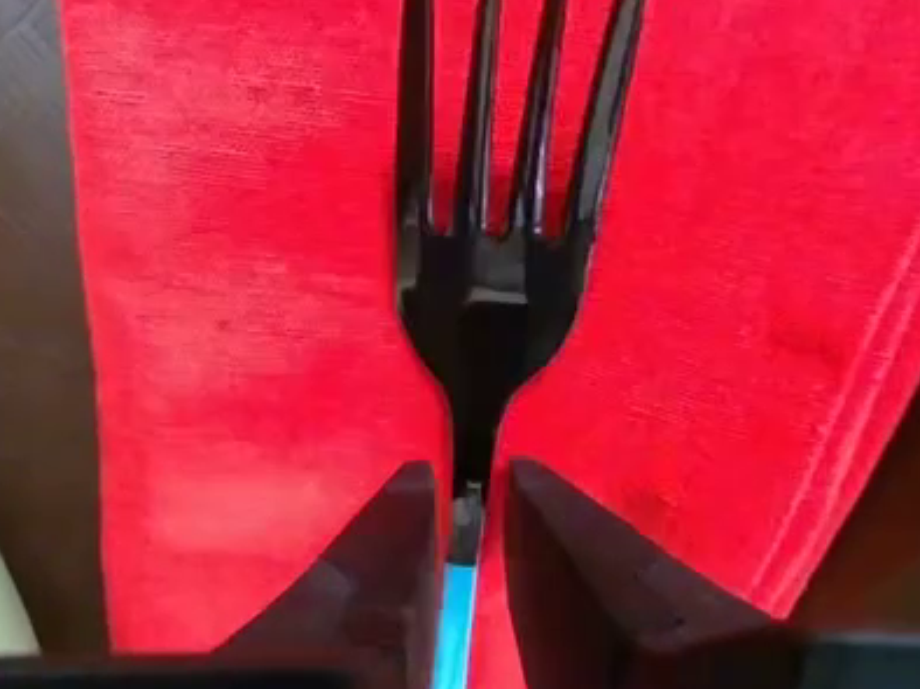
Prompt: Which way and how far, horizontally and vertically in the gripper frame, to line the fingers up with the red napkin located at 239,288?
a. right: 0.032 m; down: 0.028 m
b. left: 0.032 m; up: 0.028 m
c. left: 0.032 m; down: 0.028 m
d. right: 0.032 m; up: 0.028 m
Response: b

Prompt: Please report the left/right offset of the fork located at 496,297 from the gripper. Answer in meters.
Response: Right: 0.003 m

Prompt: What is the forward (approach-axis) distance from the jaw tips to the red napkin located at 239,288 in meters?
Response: 0.006 m

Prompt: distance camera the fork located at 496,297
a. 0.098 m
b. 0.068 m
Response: a

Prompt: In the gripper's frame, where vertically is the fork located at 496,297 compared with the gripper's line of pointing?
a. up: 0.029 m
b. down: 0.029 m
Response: a

